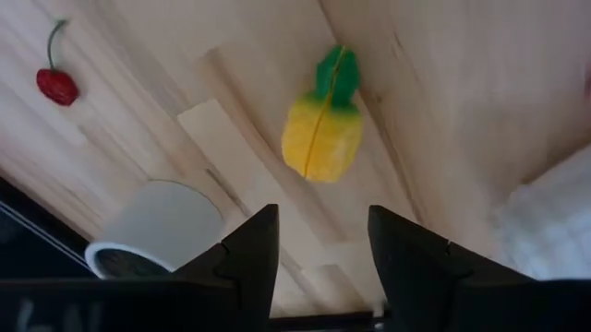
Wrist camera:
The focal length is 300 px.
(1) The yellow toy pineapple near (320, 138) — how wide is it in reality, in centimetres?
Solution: Something like 4.1 cm.
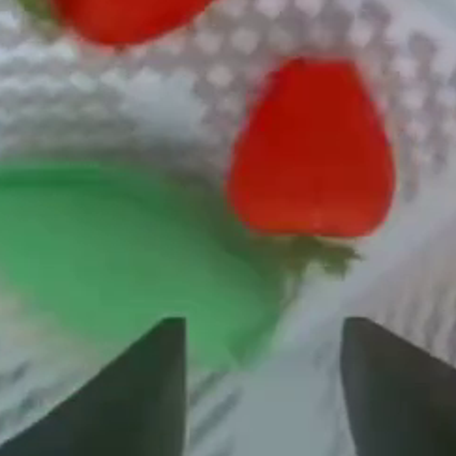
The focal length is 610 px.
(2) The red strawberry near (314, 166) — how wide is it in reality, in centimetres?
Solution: Something like 3.6 cm.
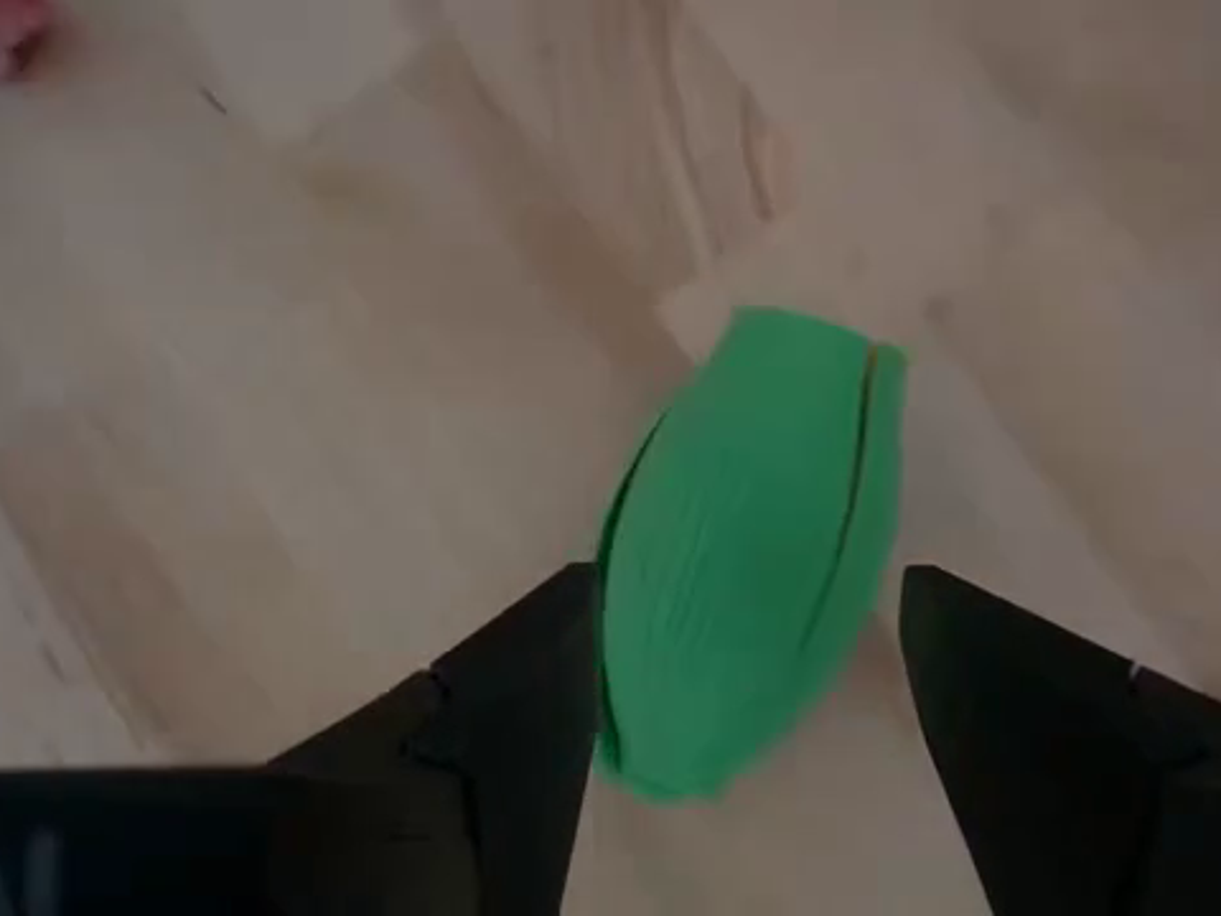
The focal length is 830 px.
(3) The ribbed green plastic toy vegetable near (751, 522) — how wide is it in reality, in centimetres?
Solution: Something like 4.8 cm.
